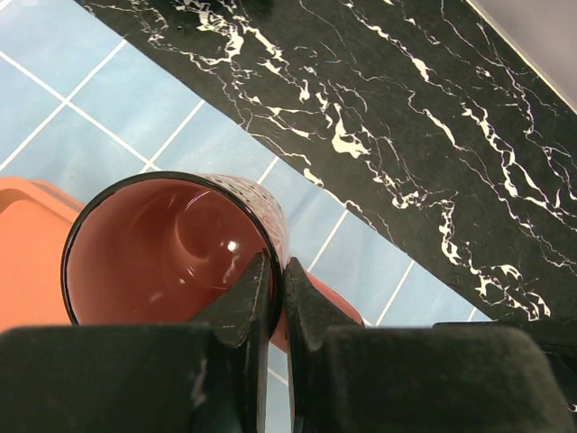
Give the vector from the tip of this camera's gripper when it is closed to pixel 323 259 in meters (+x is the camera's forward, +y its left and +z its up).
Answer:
(0.169, -0.039, -0.017)

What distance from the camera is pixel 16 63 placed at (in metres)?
0.277

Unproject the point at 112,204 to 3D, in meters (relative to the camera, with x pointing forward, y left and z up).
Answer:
(0.134, 0.064, 0.006)

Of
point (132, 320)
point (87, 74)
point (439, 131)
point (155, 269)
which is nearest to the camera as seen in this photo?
point (132, 320)

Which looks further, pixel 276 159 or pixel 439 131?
pixel 439 131

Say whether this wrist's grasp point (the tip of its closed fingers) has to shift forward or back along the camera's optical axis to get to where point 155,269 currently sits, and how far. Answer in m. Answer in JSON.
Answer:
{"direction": "forward", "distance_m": 0.019}

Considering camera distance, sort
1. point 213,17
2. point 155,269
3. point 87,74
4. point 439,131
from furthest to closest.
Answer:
1. point 439,131
2. point 213,17
3. point 87,74
4. point 155,269

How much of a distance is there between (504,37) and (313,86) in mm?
250

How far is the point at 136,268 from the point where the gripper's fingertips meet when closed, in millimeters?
64

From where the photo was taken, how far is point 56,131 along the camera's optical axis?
0.278m

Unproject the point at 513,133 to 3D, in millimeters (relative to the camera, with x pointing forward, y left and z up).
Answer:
(388, -257, 95)

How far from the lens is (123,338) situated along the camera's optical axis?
0.109 feet

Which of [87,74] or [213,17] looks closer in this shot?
[87,74]

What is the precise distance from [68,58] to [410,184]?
32.4 centimetres

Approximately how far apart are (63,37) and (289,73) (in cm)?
19.3

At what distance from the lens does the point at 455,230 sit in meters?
0.355

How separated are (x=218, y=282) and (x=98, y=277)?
6.2cm

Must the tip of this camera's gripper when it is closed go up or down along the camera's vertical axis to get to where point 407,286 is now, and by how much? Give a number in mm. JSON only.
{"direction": "down", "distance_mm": 45}

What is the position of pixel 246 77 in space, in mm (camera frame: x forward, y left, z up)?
(322, 32, 130)

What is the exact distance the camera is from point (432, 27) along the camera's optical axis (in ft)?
1.246

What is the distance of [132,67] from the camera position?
0.979 feet

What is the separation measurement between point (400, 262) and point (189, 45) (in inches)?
10.94

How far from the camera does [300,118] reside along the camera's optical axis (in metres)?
0.330

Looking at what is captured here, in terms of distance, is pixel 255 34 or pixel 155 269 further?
pixel 255 34

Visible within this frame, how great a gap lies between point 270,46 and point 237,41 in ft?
0.100

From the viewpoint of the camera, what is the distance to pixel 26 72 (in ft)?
0.911

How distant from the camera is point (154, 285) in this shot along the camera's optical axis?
16.4 cm
